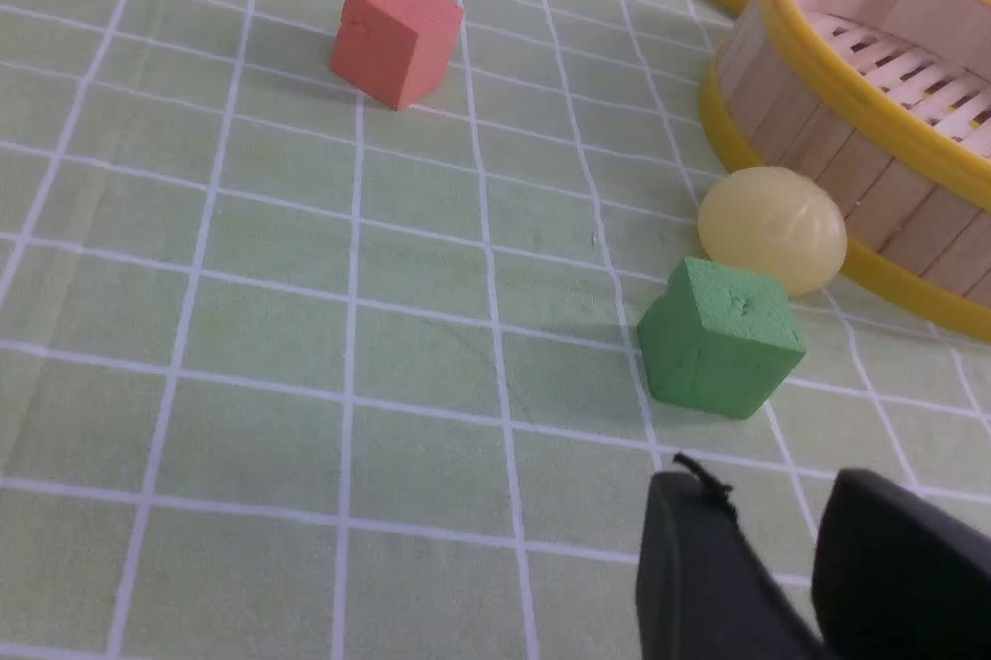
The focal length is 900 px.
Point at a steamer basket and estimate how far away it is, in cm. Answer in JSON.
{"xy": [873, 158], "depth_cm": 34.2}
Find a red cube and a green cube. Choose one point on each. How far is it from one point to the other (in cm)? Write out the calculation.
Red cube: pixel (396, 37), depth ≈ 33.3 cm
Green cube: pixel (717, 348), depth ≈ 26.7 cm
Gap in the image plane ≈ 14.9 cm
Depth gap = 33.3 − 26.7 = 6.6 cm
Total distance = √(gap in the image plane² + depth gap²) = √(14.9² + 6.6²) = 16.3 cm
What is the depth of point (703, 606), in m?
0.09
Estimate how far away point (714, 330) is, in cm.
26.3
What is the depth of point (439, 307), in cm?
28.3
